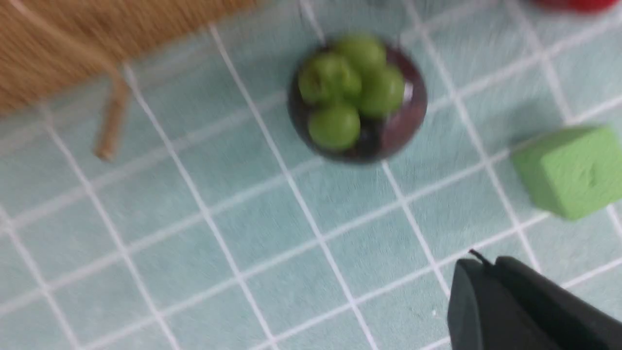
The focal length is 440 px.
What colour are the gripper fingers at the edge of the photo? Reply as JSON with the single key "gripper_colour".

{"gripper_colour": "black"}

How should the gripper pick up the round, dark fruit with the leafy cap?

Gently, around its sides

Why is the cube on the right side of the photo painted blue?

The cube on the right is green, not blue.

distance camera the green cube at [568, 170]
[centimetres]

20.5 cm

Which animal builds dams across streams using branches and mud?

The beaver

